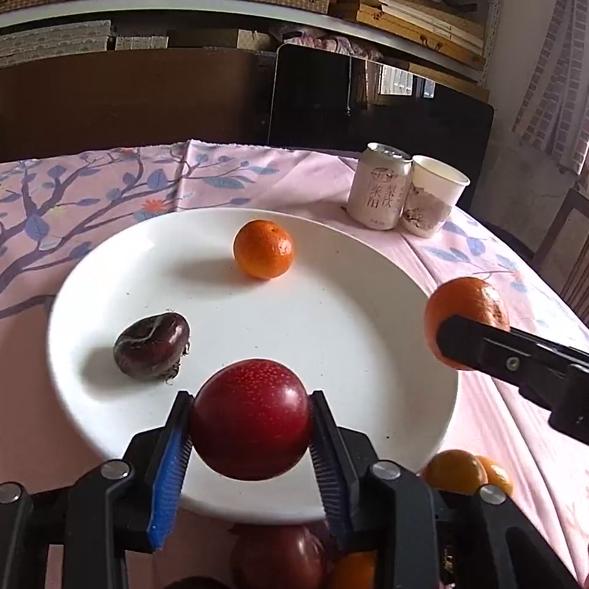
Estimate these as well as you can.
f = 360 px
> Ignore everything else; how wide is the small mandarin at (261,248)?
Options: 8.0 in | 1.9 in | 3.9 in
1.9 in
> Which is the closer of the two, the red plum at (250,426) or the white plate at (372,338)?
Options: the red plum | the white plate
the red plum
